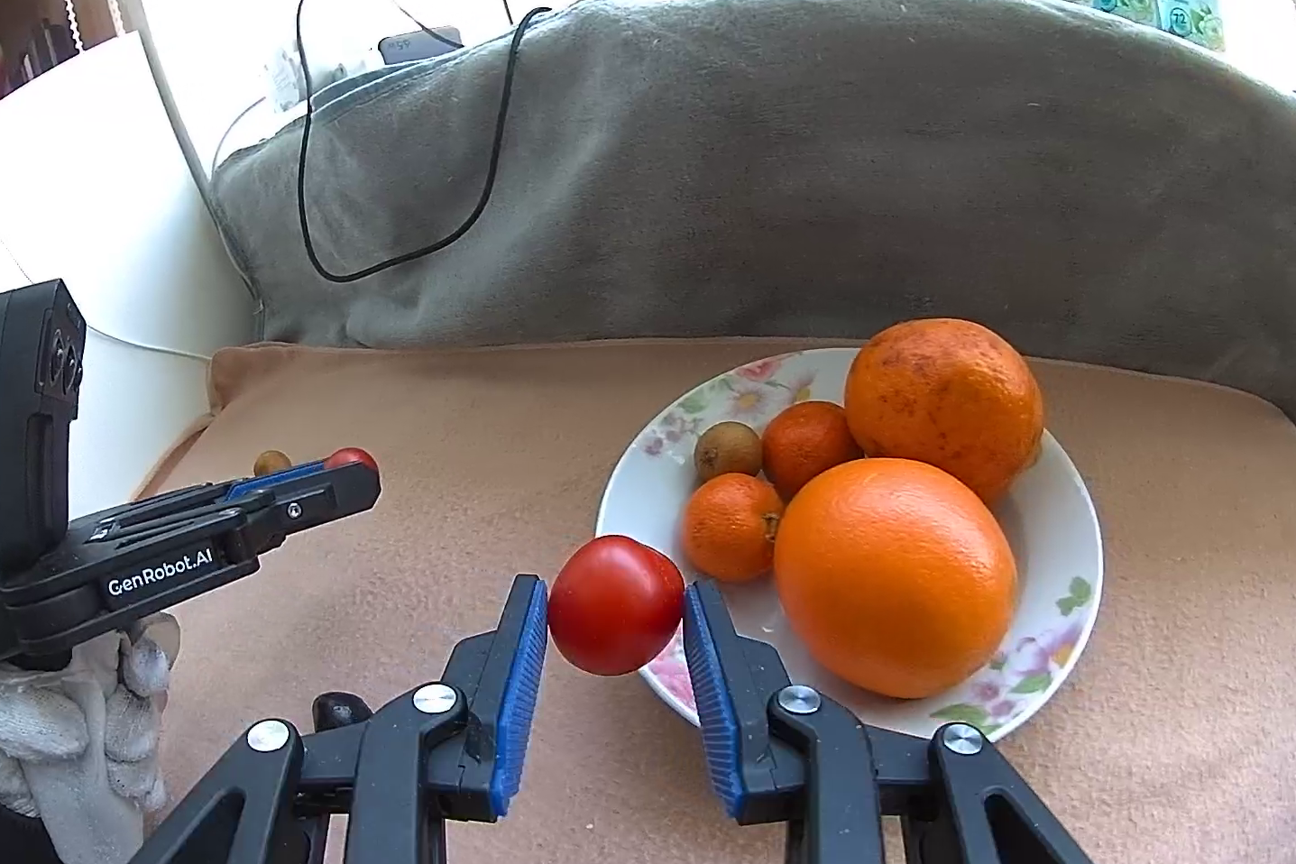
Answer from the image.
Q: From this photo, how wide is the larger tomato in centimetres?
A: 3.0
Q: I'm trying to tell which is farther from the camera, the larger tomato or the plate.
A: plate
